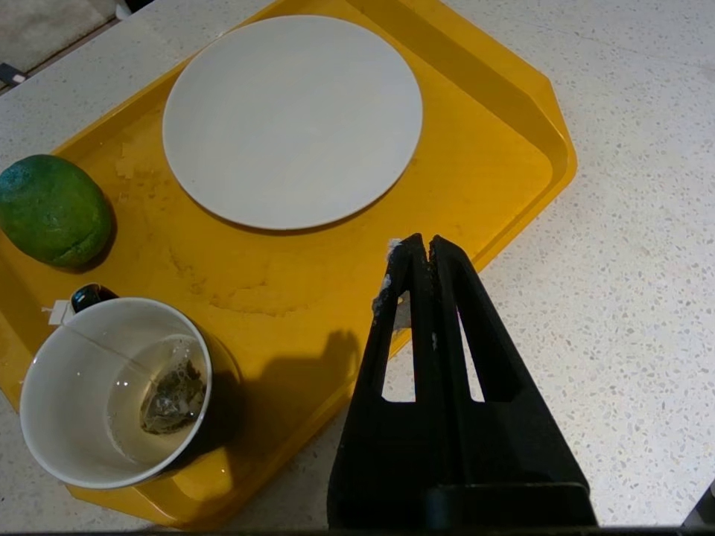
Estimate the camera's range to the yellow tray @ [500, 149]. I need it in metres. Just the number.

0.391

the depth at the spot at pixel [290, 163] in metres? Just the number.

0.379

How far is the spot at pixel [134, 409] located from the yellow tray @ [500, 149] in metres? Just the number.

0.322

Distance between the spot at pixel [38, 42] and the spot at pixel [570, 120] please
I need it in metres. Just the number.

1.755

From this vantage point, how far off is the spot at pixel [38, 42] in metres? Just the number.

1.565

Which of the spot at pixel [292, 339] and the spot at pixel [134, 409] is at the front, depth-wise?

spot at pixel [134, 409]

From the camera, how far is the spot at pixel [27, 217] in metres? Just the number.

0.327

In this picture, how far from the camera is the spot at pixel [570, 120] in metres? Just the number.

0.400

